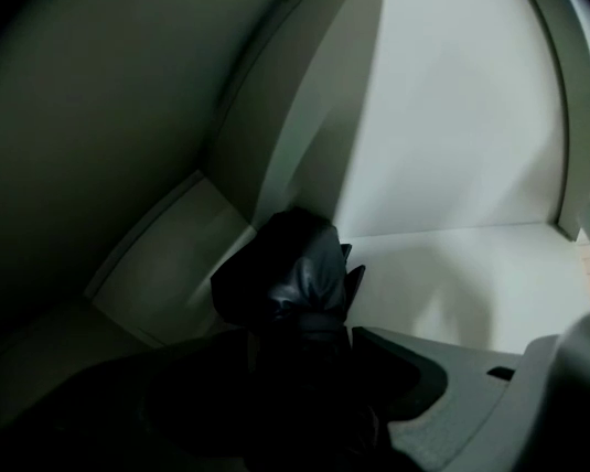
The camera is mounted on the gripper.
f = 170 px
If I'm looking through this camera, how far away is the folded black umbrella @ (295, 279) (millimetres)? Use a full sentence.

The folded black umbrella @ (295, 279) appears at a camera distance of 82 millimetres.

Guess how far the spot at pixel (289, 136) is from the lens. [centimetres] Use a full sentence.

Along the camera's viewing axis, the spot at pixel (289, 136) is 14.4 centimetres out.

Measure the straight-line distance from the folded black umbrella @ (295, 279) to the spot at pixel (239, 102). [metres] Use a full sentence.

The folded black umbrella @ (295, 279) and the spot at pixel (239, 102) are 0.174 metres apart.

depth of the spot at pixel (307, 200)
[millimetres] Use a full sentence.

The spot at pixel (307, 200) is at a depth of 197 millimetres.

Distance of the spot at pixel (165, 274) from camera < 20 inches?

yes

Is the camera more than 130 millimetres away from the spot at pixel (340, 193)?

yes

